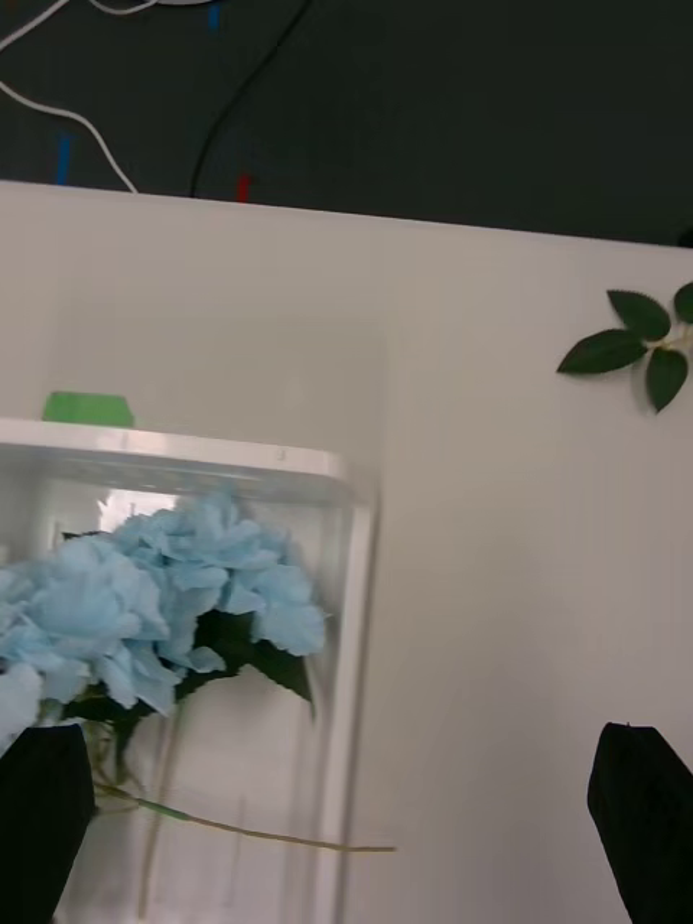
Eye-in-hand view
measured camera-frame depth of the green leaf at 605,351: 47.4 cm
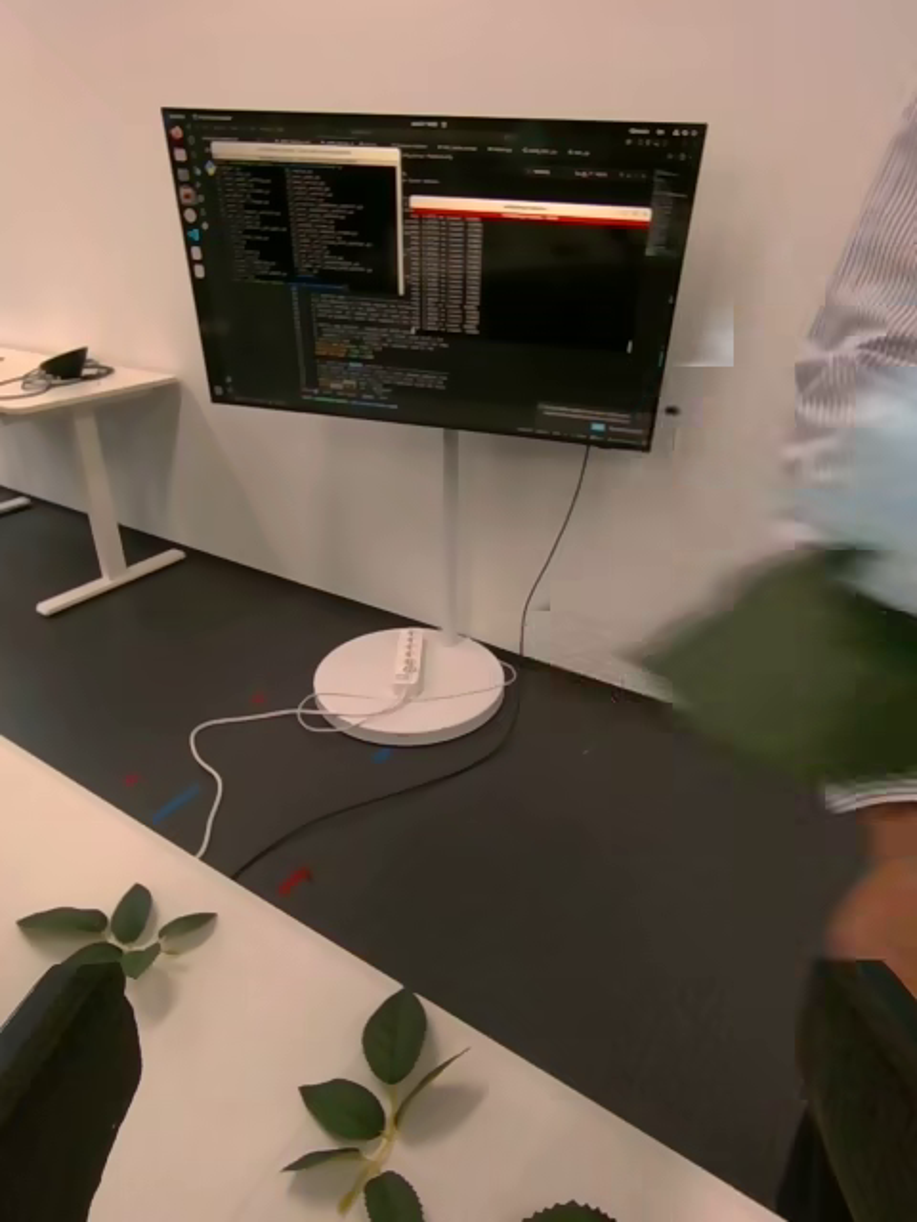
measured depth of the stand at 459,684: 211.9 cm
